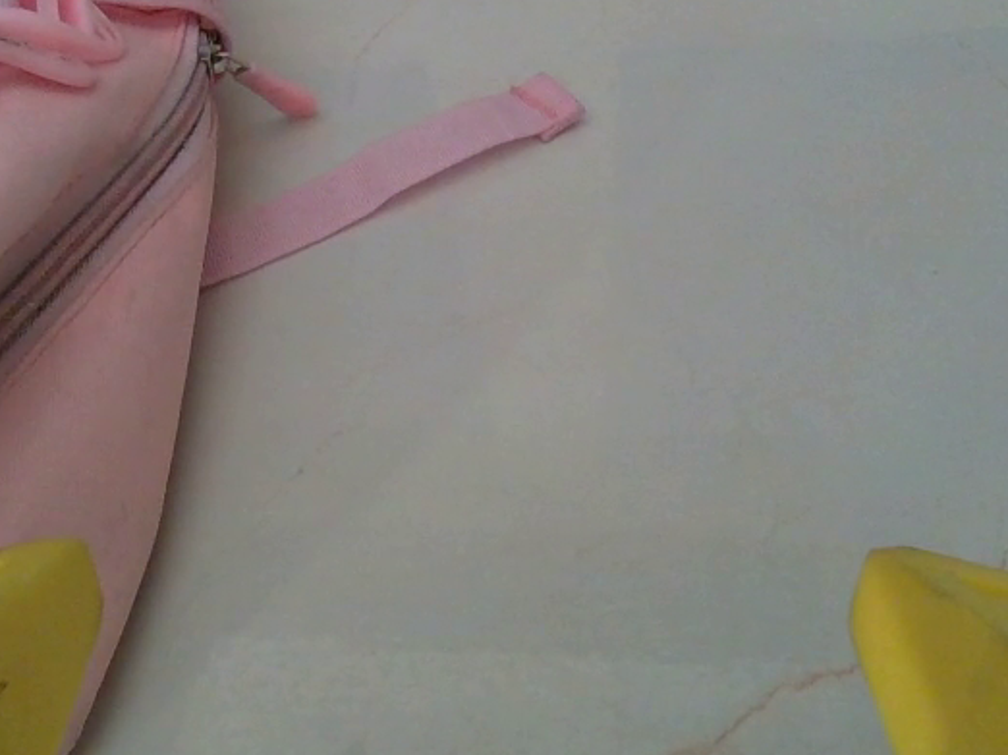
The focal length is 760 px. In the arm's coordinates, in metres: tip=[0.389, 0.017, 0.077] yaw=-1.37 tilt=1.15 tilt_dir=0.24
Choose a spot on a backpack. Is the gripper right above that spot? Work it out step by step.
Backpack: at (39, 49)
Spot straight below the gripper: (507, 702)
Gap right in the image ≈ -0.104 m
Gap up in the image ≈ 0.127 m
Image right, in the arm's axes = (cos(yaw), sin(yaw)) = (cos(-1.37), sin(-1.37)) = (0.199, -0.980)
Image up, in the arm's axes = (-sin(yaw), cos(yaw)) = (0.980, 0.199)
Move = gap right × image right + gap up × image up = -0.104 × (0.199, -0.980) + 0.127 × (0.980, 0.199) = (0.104, 0.127) m
Goal = tip + move = (0.389, 0.017) + (0.104, 0.127) = (0.493, 0.144) m
Distance to move = √(0.104² + 0.127²) = 0.164 m
Lined up (within 0.02 m)? 0.164 ≥ 0.02, so no
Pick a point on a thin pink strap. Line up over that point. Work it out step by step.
Thin pink strap: at (333, 203)
Spot straight below the gripper: (507, 702)
Gap right in the image ≈ -0.049 m
Gap up in the image ≈ 0.140 m
Image right, in the arm's axes = (cos(yaw), sin(yaw)) = (cos(-1.37), sin(-1.37)) = (0.199, -0.980)
Image up, in the arm's axes = (-sin(yaw), cos(yaw)) = (0.980, 0.199)
Move = gap right × image right + gap up × image up = -0.049 × (0.199, -0.980) + 0.140 × (0.980, 0.199) = (0.127, 0.076) m
Goal = tip + move = (0.389, 0.017) + (0.127, 0.076) = (0.516, 0.093) m
Distance to move = √(0.127² + 0.076²) = 0.148 m
Lined up to begin with (within 0.02 m)? 0.148 ≥ 0.02, so no
